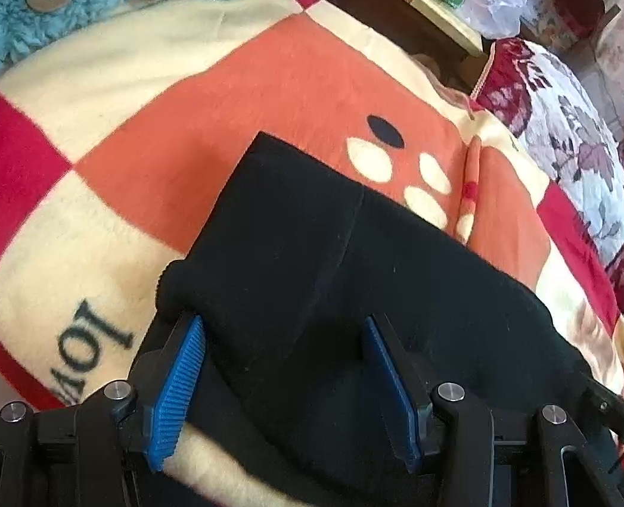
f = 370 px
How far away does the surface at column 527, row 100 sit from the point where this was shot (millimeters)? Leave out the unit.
450
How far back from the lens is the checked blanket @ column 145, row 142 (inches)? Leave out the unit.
5.8
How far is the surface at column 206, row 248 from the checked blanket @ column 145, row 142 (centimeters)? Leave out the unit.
6.2
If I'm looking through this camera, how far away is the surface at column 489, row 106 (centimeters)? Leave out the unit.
44.7
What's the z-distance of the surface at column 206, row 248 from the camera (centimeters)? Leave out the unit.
13.2
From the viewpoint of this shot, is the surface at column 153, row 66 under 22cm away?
Yes.
